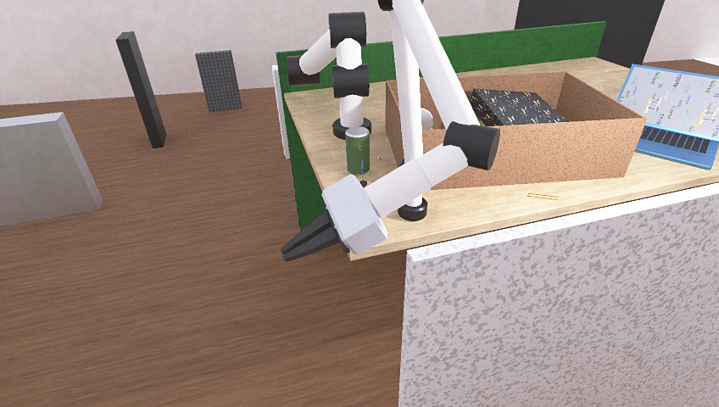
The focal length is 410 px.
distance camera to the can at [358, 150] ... 43.4 in
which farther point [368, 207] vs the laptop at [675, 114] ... the laptop at [675, 114]
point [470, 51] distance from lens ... 73.9 in
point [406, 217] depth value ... 37.8 in
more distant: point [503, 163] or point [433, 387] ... point [503, 163]
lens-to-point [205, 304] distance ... 70.6 in
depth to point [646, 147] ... 48.2 in
